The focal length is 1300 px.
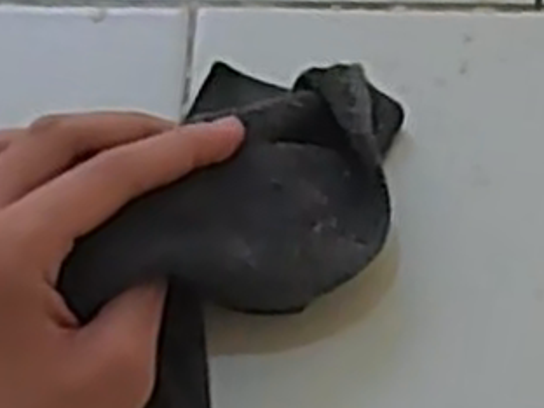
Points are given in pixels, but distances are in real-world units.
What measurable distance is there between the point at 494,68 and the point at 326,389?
0.142 meters

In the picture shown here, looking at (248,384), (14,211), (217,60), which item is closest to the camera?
(14,211)

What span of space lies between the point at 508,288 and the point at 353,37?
0.118 m

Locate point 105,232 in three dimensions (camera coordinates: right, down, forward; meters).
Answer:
(-0.049, 0.009, 0.384)

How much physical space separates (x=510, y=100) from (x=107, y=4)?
15.9 centimetres

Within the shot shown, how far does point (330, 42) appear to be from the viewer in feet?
1.612

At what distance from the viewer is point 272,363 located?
428mm

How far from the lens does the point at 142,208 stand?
0.391 m

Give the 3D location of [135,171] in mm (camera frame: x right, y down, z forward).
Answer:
(-41, -10, 388)

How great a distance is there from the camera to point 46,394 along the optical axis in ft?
1.200

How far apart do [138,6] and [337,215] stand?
0.135 metres

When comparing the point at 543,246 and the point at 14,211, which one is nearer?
the point at 14,211

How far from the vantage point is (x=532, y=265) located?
440 mm

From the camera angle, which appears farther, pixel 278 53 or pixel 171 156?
pixel 278 53

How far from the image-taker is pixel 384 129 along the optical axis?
1.527 feet

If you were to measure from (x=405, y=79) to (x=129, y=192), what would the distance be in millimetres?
138

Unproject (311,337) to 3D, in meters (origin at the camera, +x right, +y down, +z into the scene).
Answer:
(0.013, 0.044, 0.433)

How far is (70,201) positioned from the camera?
1.240 feet

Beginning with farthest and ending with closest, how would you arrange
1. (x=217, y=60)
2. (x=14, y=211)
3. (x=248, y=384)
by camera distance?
(x=217, y=60) > (x=248, y=384) > (x=14, y=211)

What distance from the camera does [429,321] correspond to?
43.3 cm

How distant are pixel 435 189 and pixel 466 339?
0.058 metres

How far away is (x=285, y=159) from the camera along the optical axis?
1.392 ft

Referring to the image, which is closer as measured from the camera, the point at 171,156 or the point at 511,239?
the point at 171,156
